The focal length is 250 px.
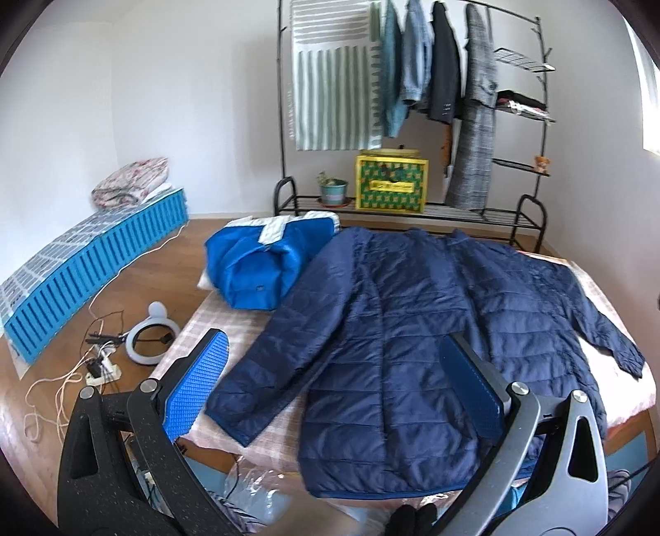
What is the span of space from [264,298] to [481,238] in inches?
56.36

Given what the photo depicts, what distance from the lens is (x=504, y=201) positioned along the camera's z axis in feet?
4.493

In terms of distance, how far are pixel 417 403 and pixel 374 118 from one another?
1.136 meters

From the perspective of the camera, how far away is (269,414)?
0.961 feet

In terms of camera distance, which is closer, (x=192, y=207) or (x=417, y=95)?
(x=417, y=95)

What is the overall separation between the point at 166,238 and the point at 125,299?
2.541 ft

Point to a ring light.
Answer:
(152, 334)

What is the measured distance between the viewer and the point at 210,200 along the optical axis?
1849 millimetres

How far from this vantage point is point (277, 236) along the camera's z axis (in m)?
0.602

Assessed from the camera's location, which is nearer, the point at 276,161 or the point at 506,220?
the point at 506,220

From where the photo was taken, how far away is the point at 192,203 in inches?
74.21

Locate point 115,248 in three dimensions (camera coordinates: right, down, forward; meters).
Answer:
(-1.413, -0.095, 1.221)

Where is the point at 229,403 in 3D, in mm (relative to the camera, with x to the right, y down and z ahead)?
(-159, 218, 329)

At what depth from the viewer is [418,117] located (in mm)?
1159

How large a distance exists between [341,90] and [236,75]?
0.896m

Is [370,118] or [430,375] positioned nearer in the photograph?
[430,375]

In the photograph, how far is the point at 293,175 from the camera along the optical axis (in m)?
1.579

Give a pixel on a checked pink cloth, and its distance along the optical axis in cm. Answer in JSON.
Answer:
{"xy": [272, 436], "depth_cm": 29.2}

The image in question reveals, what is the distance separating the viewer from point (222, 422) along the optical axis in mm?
300

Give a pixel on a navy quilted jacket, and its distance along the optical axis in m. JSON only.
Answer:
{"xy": [413, 342], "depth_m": 0.407}
